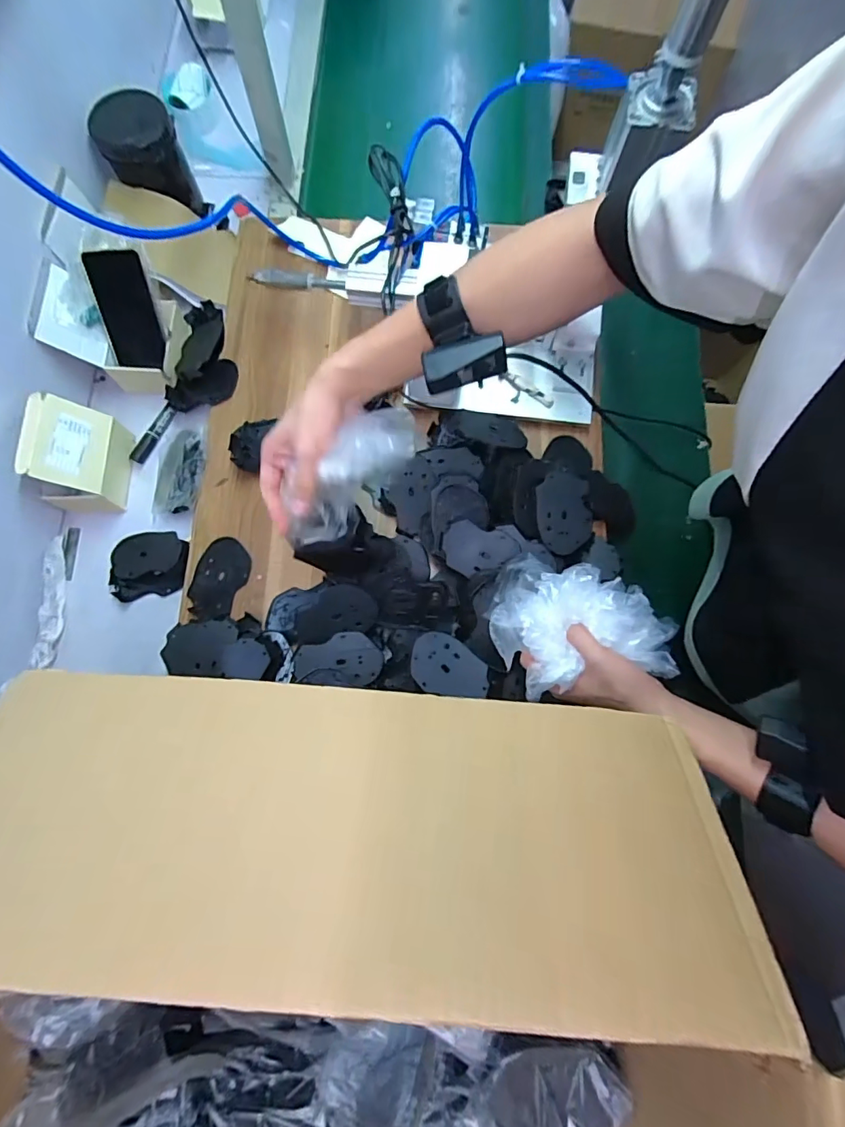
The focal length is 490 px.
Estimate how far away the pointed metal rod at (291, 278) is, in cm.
70.3
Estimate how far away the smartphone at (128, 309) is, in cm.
71.1
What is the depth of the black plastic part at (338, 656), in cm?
62.5
